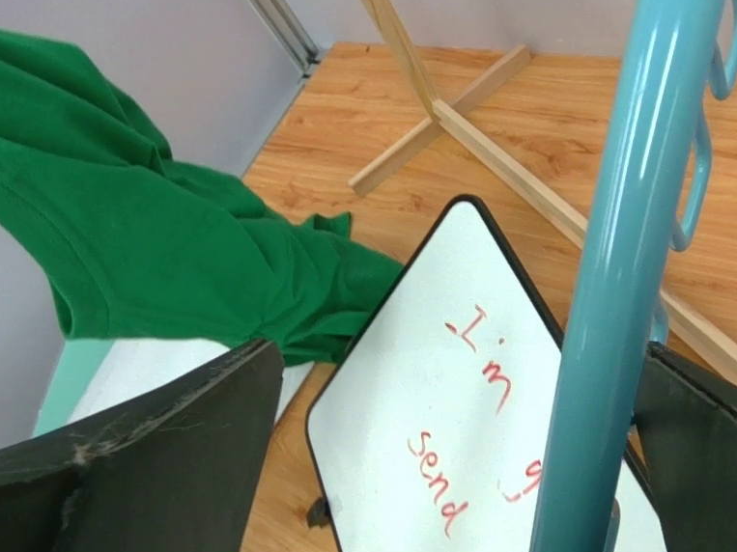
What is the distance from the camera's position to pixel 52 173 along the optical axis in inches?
13.31

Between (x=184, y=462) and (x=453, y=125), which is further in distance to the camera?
(x=453, y=125)

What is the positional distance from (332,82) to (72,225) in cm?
62.3

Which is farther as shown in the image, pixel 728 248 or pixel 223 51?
pixel 223 51

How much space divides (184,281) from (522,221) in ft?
1.197

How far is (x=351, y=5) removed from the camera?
2.845 feet

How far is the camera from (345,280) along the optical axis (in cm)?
51.4

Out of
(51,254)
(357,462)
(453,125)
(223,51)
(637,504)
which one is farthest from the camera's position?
(223,51)

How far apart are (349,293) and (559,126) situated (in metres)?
0.334

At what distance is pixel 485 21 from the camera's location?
2.462ft

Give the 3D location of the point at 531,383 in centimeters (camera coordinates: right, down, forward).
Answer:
(9.6, 6.3, 35.5)

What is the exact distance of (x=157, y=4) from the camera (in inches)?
32.83

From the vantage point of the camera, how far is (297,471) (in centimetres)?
61.7

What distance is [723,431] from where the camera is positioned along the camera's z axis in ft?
0.291

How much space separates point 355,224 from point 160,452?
2.157 feet

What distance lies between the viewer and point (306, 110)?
2.973ft

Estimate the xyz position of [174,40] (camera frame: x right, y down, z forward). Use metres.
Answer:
(-0.253, -0.313, 0.862)
